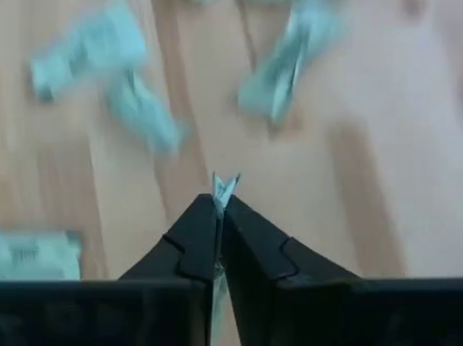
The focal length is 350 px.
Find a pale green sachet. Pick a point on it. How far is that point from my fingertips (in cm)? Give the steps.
Where the fingertips would meet: pixel (223, 212), depth: about 10.9 cm
Pale green sachet: pixel (100, 49), depth: about 17.5 cm
Ahead = object depth - fingertip depth = 17.5 - 10.9 = 6.6 cm
Right of the fingertips: about -5.6 cm
Down from the fingertips: about -7.2 cm
Distance = sqrt(ahead^2 + right^2 + down^2) = sqrt(6.6^2 + (-5.6)^2 + (-7.2)^2) = 11.3 cm
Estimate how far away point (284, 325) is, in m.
0.058
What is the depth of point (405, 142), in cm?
15.6
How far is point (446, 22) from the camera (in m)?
0.164
